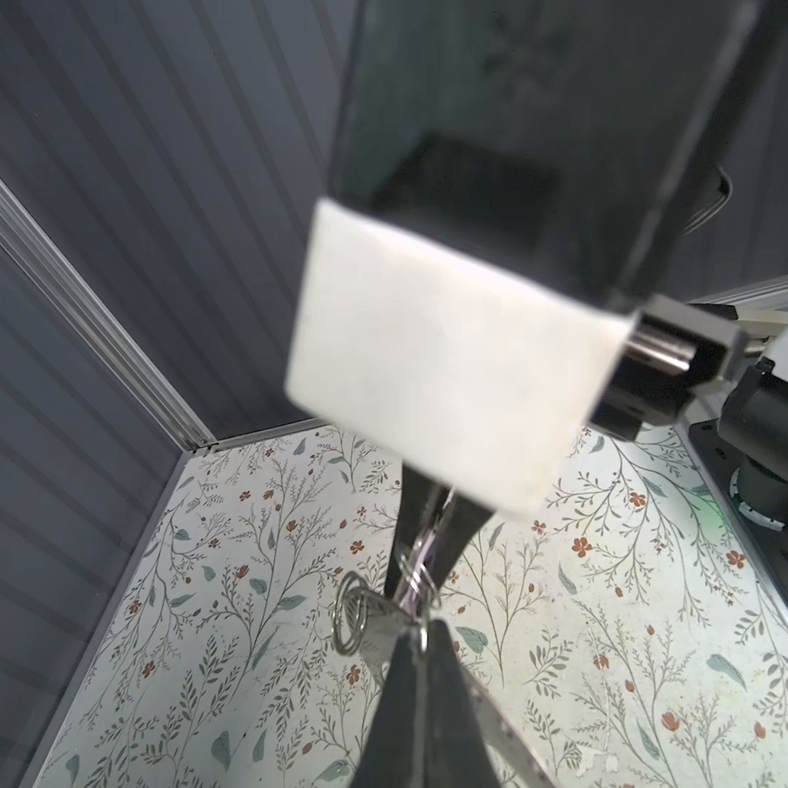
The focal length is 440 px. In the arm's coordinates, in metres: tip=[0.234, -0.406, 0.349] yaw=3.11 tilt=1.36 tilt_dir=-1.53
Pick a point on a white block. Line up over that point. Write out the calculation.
White block: pixel (445, 368)
Going straight down, the gripper lands: below the image
Offset right in the image ≈ 0.026 m
Offset up in the image ≈ -0.008 m, after correcting for the viewing angle (in raw pixels, the point is above the landing spot)
Image right, in the arm's axes = (cos(yaw), sin(yaw)) = (cos(3.11), sin(3.11)) = (-1.000, 0.032)
Image up, in the arm's axes = (-sin(yaw), cos(yaw)) = (-0.032, -1.000)
Move = offset right * image right + offset up * image up = 0.026 * (-1.000, 0.032) + (-0.008) * (-0.032, -1.000) = (-0.026, 0.009) m
New position = tip + move = (0.234, -0.406) + (-0.026, 0.009) = (0.208, -0.397) m
Length of the move = sqrt((-0.026)^2 + 0.009^2) = 0.028 m
Lined up already (within 0.02 m)? 0.028 >= 0.02, so no
